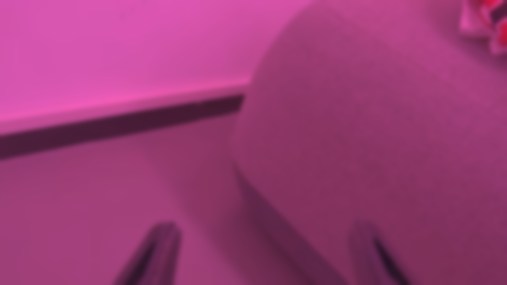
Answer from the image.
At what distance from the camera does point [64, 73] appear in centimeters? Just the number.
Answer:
57.1
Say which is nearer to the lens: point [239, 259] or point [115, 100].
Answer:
point [239, 259]
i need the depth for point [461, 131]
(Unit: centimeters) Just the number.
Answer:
35.1
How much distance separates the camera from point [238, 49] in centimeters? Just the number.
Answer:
76.4
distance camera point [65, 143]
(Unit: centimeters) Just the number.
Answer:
62.6
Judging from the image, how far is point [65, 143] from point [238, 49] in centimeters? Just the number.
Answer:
33.3
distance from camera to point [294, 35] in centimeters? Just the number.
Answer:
46.5
